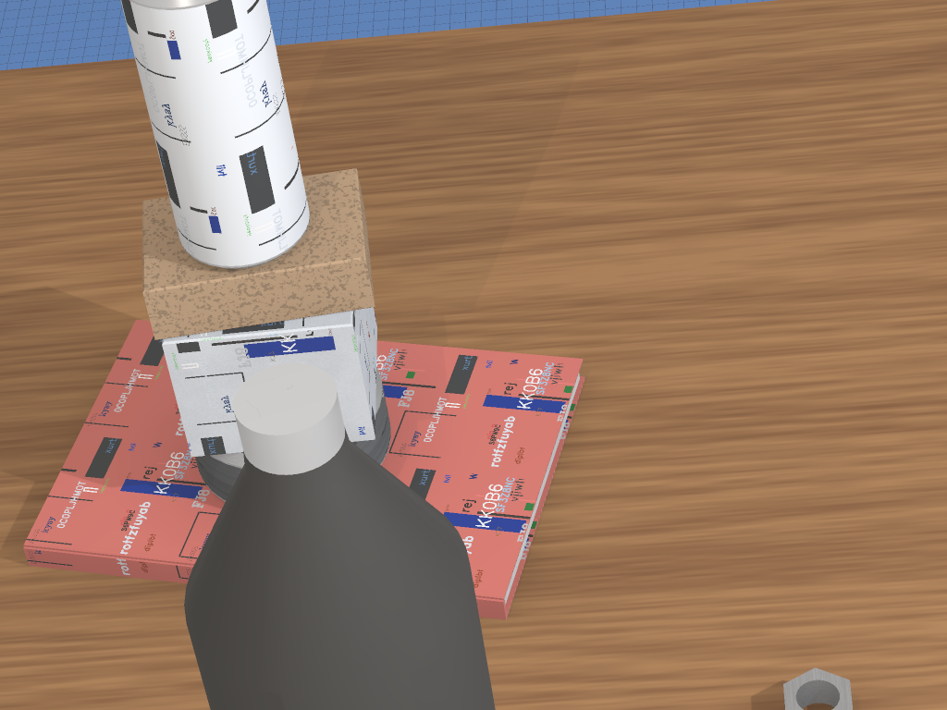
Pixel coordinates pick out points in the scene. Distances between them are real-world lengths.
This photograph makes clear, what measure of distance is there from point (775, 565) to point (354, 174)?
23.5 centimetres

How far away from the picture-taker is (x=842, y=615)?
44.71 inches

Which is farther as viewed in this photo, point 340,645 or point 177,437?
point 177,437

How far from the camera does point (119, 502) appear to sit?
1216mm

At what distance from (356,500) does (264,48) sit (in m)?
0.294

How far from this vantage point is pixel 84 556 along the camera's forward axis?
119.7cm

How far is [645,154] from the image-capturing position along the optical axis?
1.368 m

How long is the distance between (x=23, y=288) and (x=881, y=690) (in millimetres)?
475

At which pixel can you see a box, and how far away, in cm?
[269, 287], 112.4 cm

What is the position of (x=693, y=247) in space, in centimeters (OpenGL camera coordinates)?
(10.2, 5.0, -131.3)

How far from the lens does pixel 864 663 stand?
1116 mm

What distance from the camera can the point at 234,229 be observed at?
110.4 centimetres

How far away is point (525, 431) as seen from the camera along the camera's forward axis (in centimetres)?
121.9

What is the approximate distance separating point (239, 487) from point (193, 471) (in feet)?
1.316

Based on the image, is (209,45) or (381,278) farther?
(381,278)

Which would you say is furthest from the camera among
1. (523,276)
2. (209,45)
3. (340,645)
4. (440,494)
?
(523,276)

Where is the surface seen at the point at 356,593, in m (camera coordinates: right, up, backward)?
(-0.034, -0.069, -0.822)

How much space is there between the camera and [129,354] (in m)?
1.286
